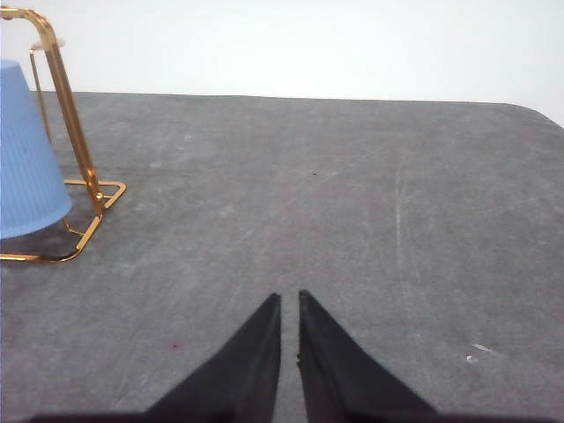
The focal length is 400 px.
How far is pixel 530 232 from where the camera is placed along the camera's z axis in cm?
36.7

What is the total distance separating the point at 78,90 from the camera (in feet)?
2.308

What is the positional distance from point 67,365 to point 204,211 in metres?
0.180

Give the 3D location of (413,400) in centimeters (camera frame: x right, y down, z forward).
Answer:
(2.2, 3.3, 7.1)

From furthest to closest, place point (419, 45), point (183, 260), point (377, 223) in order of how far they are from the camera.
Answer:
point (419, 45), point (377, 223), point (183, 260)

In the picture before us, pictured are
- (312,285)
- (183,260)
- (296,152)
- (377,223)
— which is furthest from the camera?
(296,152)

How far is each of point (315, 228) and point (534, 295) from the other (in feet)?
0.584

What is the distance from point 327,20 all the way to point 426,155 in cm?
28.4

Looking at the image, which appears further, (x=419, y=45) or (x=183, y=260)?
(x=419, y=45)

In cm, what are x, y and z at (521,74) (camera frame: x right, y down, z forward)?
(38.2, -22.4, 66.0)

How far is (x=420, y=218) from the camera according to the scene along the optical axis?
382 millimetres

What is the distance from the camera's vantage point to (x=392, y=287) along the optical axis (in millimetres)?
301

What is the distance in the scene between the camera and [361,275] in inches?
12.27

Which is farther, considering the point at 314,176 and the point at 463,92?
the point at 463,92

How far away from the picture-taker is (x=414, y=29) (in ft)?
2.071

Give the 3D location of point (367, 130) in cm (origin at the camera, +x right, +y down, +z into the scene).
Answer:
(11.1, -11.5, 57.4)

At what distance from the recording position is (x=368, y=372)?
0.259ft

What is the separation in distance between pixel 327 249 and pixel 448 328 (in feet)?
0.366

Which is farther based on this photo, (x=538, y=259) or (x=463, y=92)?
(x=463, y=92)

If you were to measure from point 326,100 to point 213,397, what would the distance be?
669 mm

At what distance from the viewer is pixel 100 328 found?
0.865ft

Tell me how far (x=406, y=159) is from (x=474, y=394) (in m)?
0.316

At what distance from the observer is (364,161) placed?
48.6cm
